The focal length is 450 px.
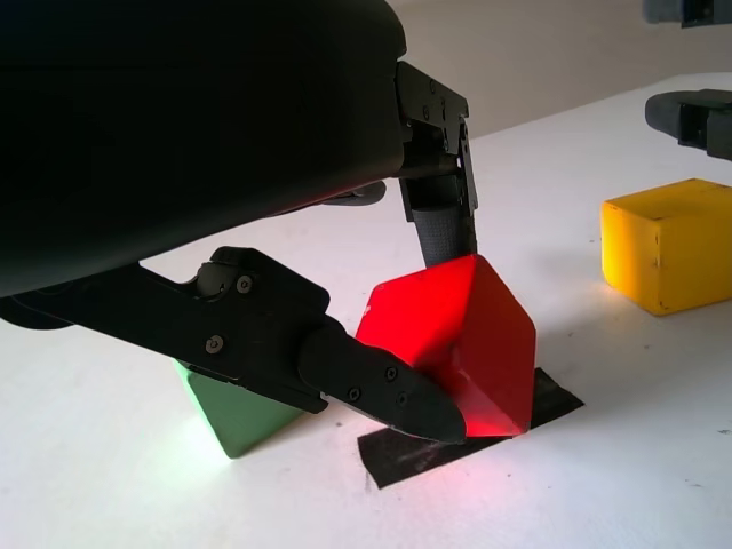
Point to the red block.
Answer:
(458, 339)

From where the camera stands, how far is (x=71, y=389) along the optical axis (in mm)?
264

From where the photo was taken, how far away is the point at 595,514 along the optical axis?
127mm

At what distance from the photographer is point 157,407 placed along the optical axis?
0.228 meters

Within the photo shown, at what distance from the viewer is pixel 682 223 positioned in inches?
6.79

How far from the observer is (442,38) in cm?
55.4

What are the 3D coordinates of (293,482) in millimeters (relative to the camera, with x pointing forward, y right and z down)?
(168, -27, 79)

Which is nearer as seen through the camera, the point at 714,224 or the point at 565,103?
the point at 714,224

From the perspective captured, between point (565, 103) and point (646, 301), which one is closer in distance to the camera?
point (646, 301)

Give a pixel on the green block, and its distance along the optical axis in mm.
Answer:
(233, 412), 178 mm

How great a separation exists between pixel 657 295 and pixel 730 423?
6.0 centimetres

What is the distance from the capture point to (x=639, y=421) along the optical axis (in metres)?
0.149

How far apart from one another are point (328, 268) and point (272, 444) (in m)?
0.152

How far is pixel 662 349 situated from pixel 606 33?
0.577m

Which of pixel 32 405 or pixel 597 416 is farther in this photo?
pixel 32 405

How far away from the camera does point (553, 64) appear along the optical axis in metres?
0.589

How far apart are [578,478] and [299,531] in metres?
0.092

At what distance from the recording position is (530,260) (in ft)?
0.848

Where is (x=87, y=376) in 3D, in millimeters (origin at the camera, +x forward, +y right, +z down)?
(272, -169, 65)
